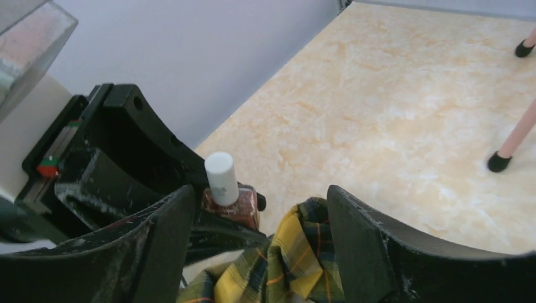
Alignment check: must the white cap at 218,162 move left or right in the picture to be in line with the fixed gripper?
Right.
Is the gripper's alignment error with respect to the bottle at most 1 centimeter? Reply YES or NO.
NO.
